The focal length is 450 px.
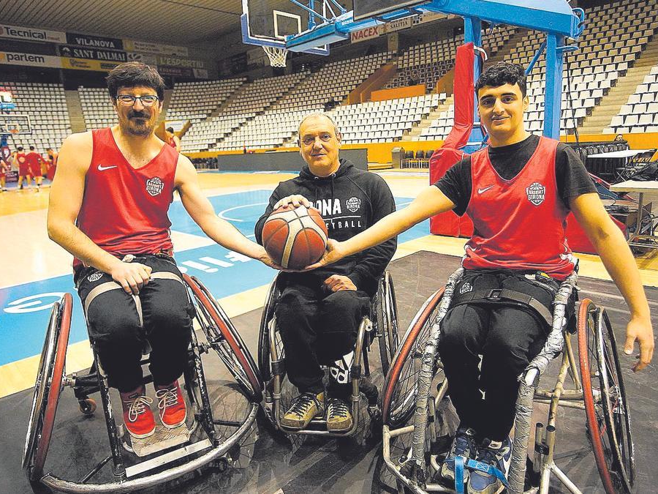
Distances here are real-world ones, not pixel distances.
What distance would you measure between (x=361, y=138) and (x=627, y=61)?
29.2 feet

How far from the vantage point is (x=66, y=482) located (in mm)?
1685

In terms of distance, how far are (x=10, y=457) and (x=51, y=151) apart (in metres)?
18.3

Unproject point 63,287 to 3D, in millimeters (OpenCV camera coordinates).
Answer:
(-2454, 381, 4335)

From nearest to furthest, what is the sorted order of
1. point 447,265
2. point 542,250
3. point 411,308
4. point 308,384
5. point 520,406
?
point 520,406 < point 542,250 < point 308,384 < point 411,308 < point 447,265

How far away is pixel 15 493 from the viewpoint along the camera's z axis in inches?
69.8

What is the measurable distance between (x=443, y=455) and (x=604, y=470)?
0.58m

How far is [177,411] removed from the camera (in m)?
2.00

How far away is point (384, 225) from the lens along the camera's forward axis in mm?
1910

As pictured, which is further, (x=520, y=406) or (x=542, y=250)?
(x=542, y=250)

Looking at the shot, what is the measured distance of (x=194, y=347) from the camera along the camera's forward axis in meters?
1.94

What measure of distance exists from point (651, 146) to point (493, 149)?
11.3 meters

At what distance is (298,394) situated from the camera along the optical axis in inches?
87.7

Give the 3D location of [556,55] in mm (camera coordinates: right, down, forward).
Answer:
(2426, -2045, 4702)

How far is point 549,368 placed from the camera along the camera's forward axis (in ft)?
8.08

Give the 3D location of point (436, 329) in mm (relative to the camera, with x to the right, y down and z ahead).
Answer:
(391, 299, 1614)

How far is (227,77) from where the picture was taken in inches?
1100

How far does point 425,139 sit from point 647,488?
14326 mm

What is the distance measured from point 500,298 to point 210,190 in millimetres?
11143

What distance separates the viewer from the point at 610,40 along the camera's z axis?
1437 cm

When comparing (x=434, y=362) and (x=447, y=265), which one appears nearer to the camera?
(x=434, y=362)

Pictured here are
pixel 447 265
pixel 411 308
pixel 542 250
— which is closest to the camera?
pixel 542 250

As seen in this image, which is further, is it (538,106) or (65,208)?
(538,106)
